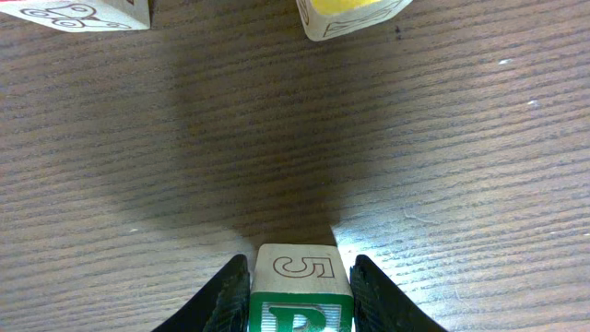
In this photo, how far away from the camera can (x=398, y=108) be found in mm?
104

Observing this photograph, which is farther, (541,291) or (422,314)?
(541,291)

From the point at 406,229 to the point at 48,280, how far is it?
13.9cm

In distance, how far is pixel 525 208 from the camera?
113 mm

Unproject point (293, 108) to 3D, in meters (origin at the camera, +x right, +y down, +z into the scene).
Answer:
(-0.001, -0.020, 0.103)

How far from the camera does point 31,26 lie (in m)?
0.10

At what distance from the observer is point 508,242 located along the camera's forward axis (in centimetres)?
11.5

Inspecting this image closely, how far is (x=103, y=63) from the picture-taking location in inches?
3.90

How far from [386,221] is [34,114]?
13.0 centimetres

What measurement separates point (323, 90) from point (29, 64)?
98mm

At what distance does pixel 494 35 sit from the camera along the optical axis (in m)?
0.10

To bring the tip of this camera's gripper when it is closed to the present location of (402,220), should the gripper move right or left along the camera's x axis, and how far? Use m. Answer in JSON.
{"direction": "right", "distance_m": 0.041}

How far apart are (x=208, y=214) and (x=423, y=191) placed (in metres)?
0.08

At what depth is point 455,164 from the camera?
0.357ft

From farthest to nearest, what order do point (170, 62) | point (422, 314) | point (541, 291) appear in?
point (541, 291) → point (170, 62) → point (422, 314)

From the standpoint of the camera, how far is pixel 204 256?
0.11 metres

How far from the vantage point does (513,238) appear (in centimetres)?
11.5

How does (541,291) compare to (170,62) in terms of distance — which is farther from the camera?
(541,291)

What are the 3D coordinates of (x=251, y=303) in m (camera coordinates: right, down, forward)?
(-0.013, 0.039, 0.085)

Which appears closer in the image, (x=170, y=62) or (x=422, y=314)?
(x=422, y=314)

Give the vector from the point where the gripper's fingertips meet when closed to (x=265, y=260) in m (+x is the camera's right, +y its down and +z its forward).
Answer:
(-0.010, -0.002, 0.007)

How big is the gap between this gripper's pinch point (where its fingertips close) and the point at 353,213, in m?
0.03

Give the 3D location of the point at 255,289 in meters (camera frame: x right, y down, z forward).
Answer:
(-0.012, 0.036, 0.088)

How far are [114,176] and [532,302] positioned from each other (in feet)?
0.56

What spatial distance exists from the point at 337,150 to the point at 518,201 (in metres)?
0.07

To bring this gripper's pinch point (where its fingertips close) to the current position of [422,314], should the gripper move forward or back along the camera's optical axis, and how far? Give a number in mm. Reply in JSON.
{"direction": "back", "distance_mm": 35}

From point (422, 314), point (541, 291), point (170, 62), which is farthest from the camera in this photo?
point (541, 291)
